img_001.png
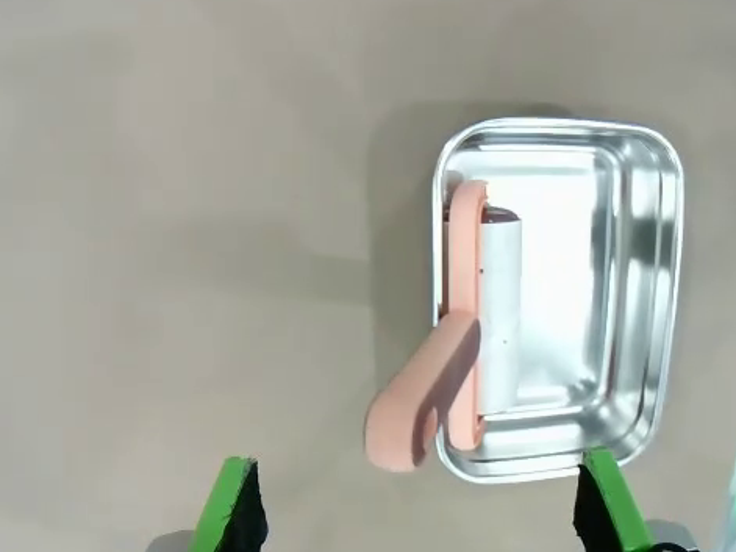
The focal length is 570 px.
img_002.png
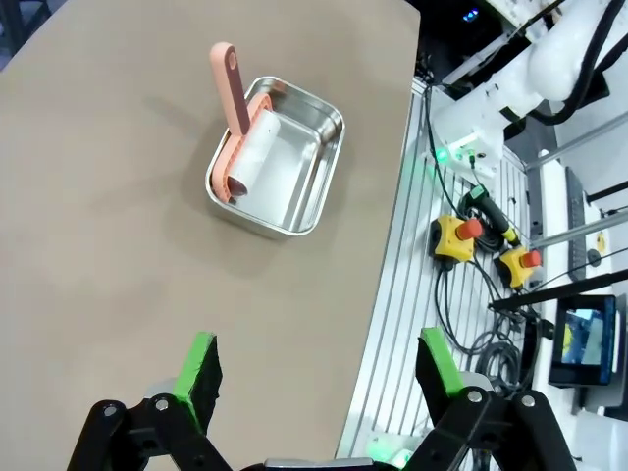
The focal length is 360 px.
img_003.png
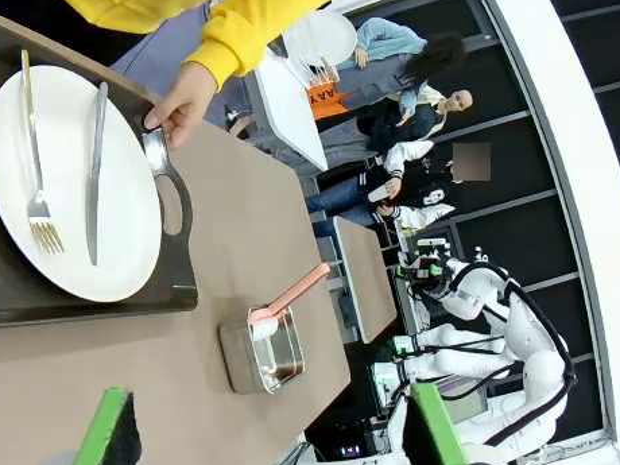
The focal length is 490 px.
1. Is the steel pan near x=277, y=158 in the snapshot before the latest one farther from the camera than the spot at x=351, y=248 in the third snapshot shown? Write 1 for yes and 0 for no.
0
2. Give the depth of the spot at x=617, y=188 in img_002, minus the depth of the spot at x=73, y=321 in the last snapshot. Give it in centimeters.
54.0
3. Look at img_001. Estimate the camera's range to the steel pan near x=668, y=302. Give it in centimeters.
26.5
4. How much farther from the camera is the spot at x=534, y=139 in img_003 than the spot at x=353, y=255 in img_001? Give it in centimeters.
380.8
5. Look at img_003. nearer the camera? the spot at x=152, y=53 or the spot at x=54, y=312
spot at x=54, y=312
